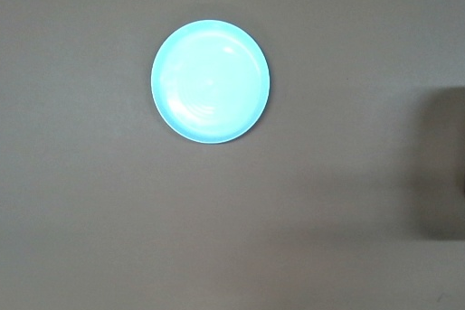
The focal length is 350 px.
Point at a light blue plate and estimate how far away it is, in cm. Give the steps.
Pixel: (209, 74)
Edge pixels: (167, 38), (253, 124)
Size in pixels = √((253 − 167)² + (124 − 38)²) = 122 px
Real size ≈ 18.4 cm
Distance from the camera = focal length × real size / size in pixels = 350 × 18.4 / 122 = 52.8 cm
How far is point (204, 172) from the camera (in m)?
0.589
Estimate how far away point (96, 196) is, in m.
0.597
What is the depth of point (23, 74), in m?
0.560
